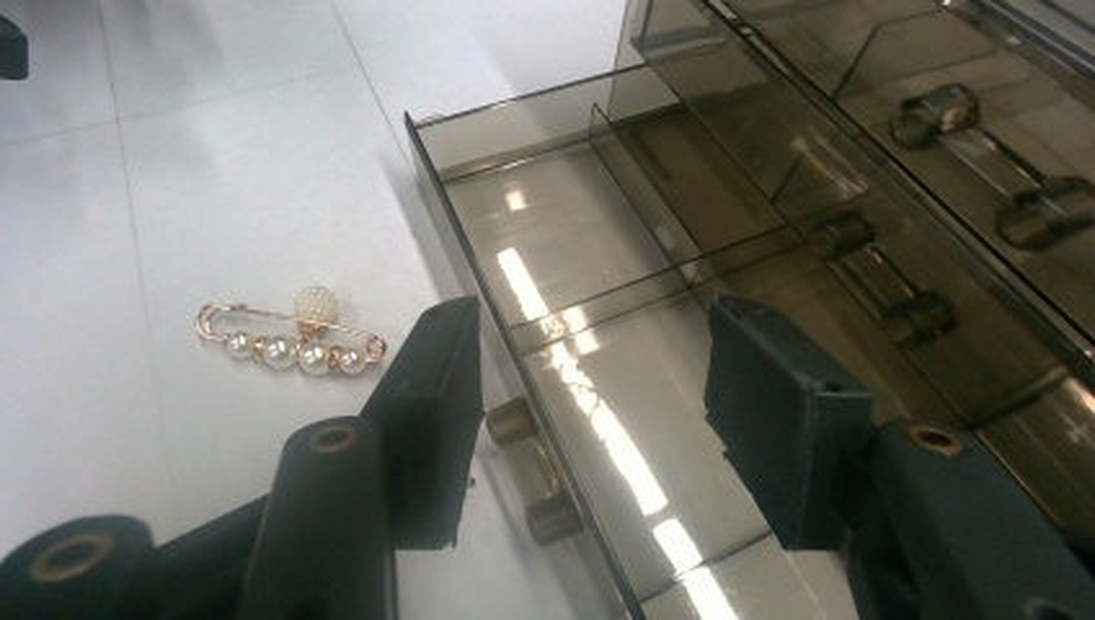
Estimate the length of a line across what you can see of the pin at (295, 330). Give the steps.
Actual size ~ 5.0 cm
Edges: (197, 330), (365, 330)
Size in the image = 365 - 197 = 168 px
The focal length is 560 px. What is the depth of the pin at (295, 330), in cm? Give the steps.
Distance from the camera = focal length * actual size / size in the image = 560 * 5.0 / 168 = 16.7 cm
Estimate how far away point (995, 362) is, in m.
0.11
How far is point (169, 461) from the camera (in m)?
0.14
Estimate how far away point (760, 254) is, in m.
0.18
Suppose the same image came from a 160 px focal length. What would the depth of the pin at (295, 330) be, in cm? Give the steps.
Distance from the camera = focal length * actual size / size in the image = 160 * 5.0 / 168 = 4.8 cm
